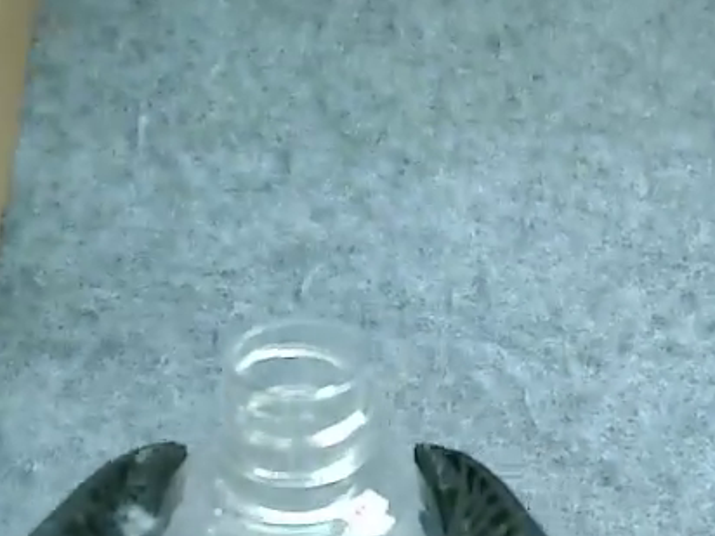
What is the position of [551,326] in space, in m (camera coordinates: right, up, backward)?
(0.060, -0.018, -0.243)

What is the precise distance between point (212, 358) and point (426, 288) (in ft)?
0.221

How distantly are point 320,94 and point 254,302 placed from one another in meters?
0.069

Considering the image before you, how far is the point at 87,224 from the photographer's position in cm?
22.2

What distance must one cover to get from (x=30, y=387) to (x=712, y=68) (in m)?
0.243

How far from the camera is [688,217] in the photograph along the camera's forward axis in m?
0.263

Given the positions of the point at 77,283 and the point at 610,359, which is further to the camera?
the point at 610,359

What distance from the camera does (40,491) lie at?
20.2 cm

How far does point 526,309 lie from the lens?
0.798ft

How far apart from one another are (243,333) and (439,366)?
0.059 metres

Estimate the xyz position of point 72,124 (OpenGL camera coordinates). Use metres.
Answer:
(-0.083, 0.042, -0.229)

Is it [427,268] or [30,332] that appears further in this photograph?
[427,268]

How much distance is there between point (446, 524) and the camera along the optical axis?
4.17 inches

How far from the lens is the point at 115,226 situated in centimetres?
22.4

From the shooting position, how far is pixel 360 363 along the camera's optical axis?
0.228m

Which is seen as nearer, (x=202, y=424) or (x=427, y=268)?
(x=202, y=424)

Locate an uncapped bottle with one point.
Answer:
(297, 403)

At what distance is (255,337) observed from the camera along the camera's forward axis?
8.78 inches
